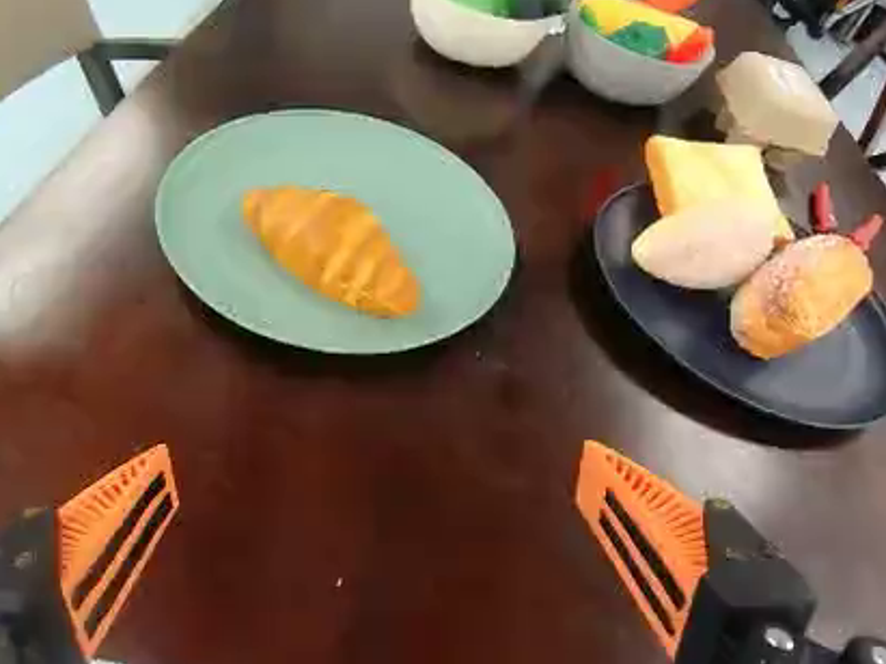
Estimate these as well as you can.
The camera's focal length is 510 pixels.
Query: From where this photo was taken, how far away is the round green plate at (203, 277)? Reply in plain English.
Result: The round green plate at (203, 277) sits about 32.5 centimeters away.
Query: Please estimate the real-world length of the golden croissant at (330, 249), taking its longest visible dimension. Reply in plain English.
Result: I'd guess 13.6 centimeters.
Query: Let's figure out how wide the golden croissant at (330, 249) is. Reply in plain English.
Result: Looks like 6.7 centimeters.
